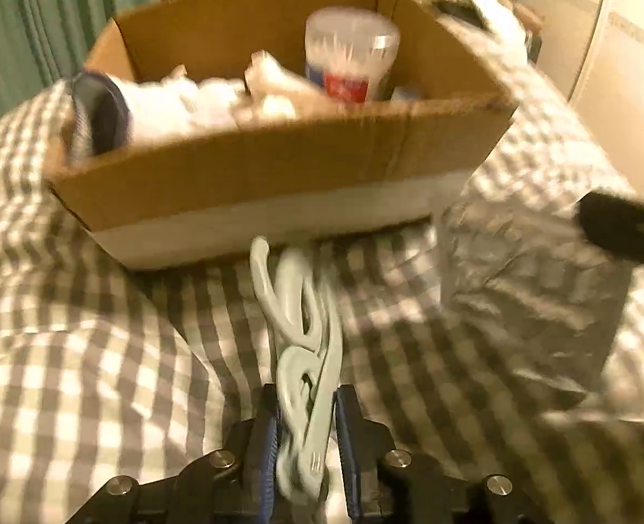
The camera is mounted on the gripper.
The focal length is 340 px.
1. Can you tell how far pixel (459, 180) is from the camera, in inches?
7.0 in
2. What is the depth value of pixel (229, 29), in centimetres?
21.8 cm
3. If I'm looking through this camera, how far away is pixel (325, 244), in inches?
8.1 in
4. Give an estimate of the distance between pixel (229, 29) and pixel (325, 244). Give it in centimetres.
19.4 cm
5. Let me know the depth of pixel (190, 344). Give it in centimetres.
16.6 cm
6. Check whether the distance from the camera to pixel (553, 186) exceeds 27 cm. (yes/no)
no
